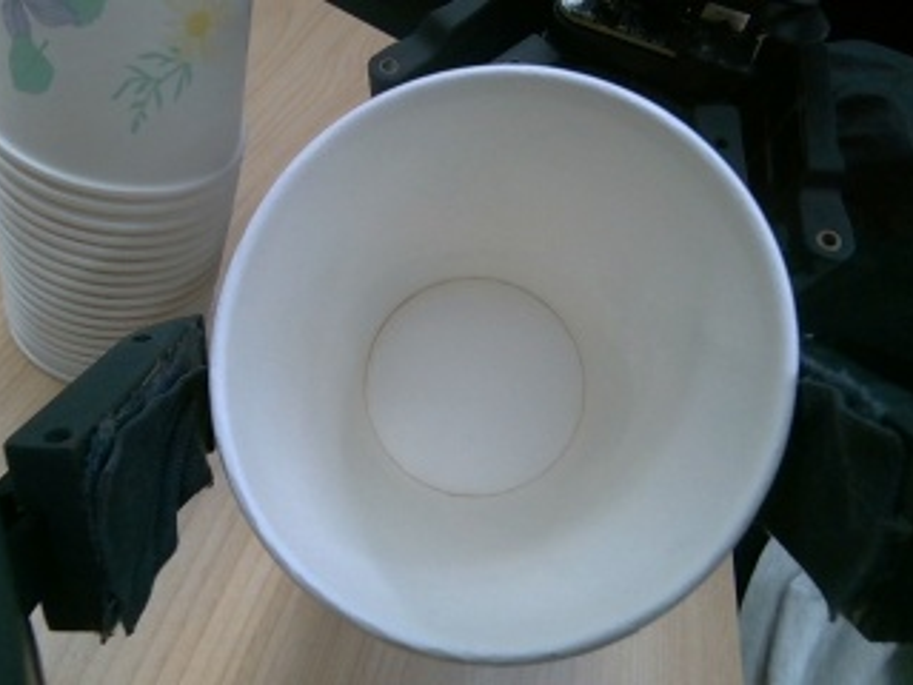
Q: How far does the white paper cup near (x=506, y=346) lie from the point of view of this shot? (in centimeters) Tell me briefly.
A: The camera is separated from the white paper cup near (x=506, y=346) by 12.4 cm.
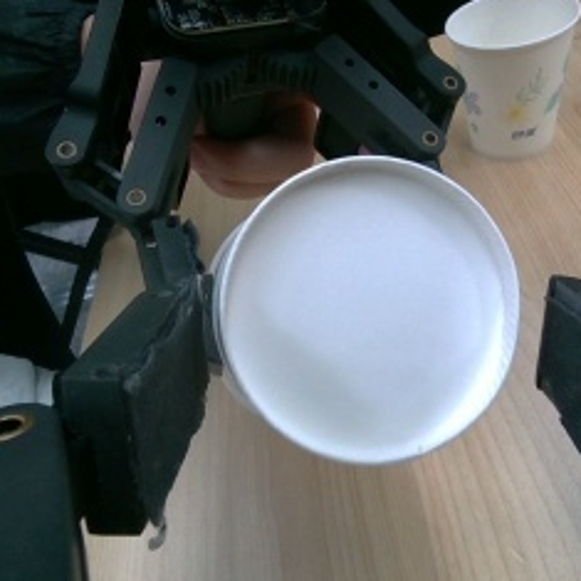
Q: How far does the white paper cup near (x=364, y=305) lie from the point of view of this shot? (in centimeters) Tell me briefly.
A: The camera is separated from the white paper cup near (x=364, y=305) by 9.6 cm.
